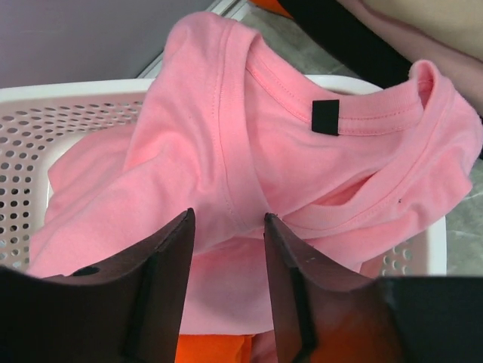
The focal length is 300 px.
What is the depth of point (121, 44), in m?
0.263
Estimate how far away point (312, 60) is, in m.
0.267
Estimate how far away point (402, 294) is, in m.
0.032
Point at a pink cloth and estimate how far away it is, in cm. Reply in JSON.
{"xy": [222, 144], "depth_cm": 15.4}
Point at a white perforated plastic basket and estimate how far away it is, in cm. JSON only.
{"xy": [44, 119], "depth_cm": 22.4}
